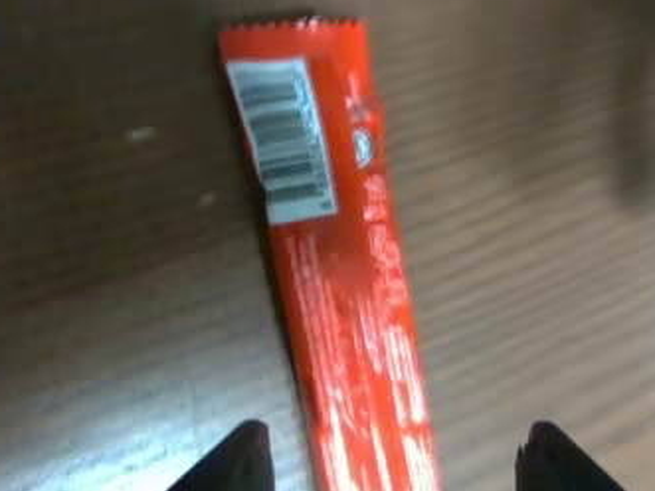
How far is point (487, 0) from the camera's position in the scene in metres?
0.155

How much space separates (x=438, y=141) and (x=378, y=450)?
0.241 ft

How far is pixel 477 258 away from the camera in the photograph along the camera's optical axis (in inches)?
6.23

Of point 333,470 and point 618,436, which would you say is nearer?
point 333,470

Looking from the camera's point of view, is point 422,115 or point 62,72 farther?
point 422,115

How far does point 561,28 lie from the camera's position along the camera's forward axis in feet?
0.534

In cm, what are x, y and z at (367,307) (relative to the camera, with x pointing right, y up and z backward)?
(0.9, -1.4, -14.4)

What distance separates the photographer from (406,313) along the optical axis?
5.86 inches

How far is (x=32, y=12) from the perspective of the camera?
0.401 feet

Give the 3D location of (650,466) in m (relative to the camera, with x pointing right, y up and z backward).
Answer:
(0.096, -0.066, -0.183)

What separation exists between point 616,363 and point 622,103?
2.89 inches

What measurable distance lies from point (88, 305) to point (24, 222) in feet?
0.063

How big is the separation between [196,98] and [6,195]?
39 mm

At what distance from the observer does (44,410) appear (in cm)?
12.8

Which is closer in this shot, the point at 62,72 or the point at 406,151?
the point at 62,72

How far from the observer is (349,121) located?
5.52 inches

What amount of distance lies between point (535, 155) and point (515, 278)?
32 millimetres

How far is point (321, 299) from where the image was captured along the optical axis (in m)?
0.140

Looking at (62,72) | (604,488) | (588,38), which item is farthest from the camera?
(588,38)

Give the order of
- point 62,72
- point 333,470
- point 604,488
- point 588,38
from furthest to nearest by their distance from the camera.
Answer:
point 588,38 > point 333,470 > point 62,72 > point 604,488

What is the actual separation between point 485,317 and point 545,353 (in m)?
0.022

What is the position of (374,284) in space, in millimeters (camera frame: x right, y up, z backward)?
(11, -9, -145)

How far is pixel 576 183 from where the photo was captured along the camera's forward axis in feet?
0.549
